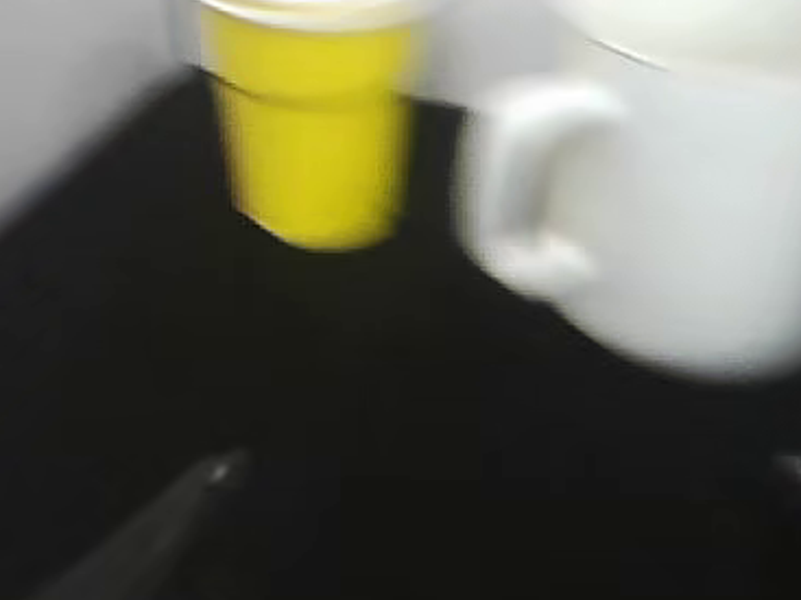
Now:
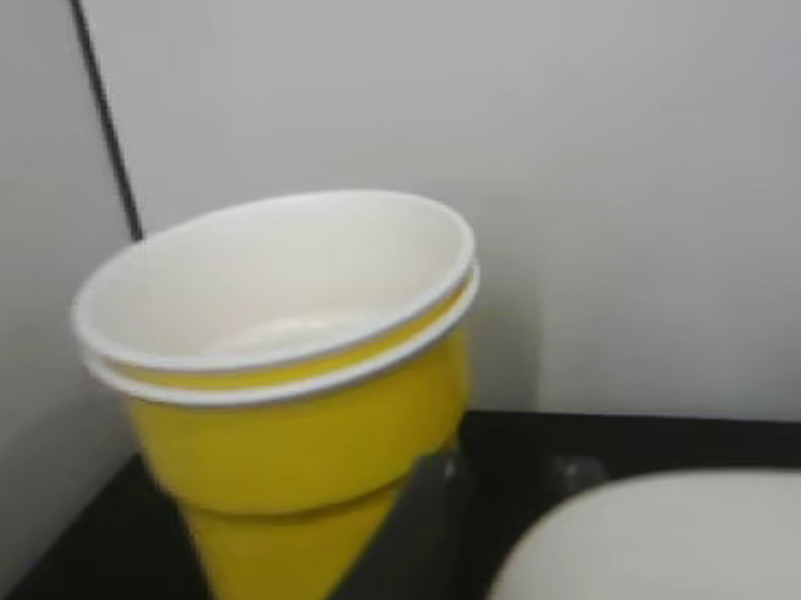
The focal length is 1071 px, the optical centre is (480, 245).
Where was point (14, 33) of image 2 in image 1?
out of view
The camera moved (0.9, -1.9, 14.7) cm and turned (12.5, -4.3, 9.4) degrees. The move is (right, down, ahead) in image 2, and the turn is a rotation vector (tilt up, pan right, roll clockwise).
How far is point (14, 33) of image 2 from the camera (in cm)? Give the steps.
In image 1: out of view, so can't triangulate
Depth by eye ~ 31.1 cm
